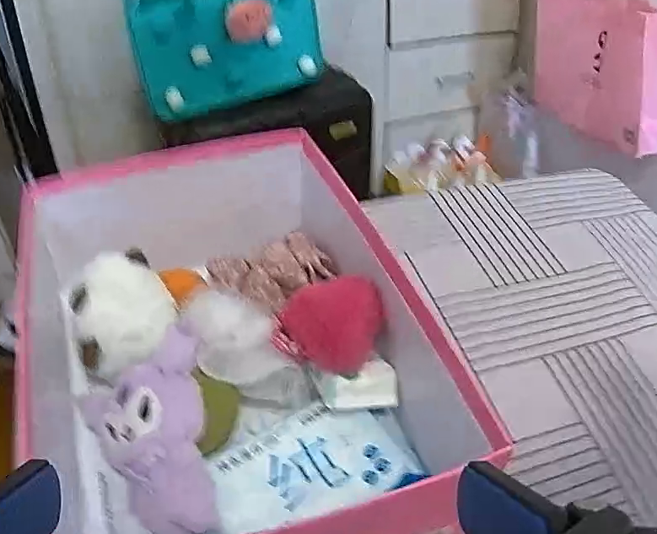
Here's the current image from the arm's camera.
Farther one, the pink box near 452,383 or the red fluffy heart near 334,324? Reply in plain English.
Of the pink box near 452,383 and the red fluffy heart near 334,324, the camera is farther from the red fluffy heart.
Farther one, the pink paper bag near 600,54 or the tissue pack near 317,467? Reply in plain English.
Of the pink paper bag near 600,54 and the tissue pack near 317,467, the camera is farther from the pink paper bag.
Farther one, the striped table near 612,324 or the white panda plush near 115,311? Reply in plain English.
Of the striped table near 612,324 and the white panda plush near 115,311, the camera is farther from the striped table.
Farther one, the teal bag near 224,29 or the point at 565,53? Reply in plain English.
Of the teal bag near 224,29 and the point at 565,53, the camera is farther from the point at 565,53.
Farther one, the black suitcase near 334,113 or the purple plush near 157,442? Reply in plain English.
Of the black suitcase near 334,113 and the purple plush near 157,442, the camera is farther from the black suitcase.
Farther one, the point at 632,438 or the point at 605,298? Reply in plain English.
Of the point at 632,438 and the point at 605,298, the camera is farther from the point at 605,298.
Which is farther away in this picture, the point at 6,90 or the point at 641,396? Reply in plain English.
Out of the point at 6,90 and the point at 641,396, the one further from the camera is the point at 6,90.
